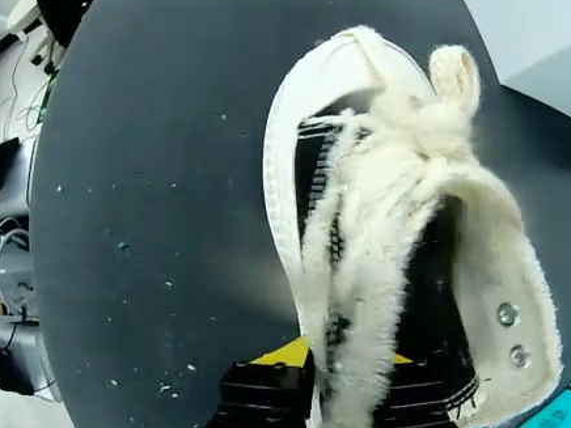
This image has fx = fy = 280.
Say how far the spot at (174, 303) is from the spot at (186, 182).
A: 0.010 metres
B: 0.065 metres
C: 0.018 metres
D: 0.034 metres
B

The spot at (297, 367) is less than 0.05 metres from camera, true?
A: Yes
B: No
B

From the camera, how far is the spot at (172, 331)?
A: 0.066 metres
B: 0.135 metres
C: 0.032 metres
B

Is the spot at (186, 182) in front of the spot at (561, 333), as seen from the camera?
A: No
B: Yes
B

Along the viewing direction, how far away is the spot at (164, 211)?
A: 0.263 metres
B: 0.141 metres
B

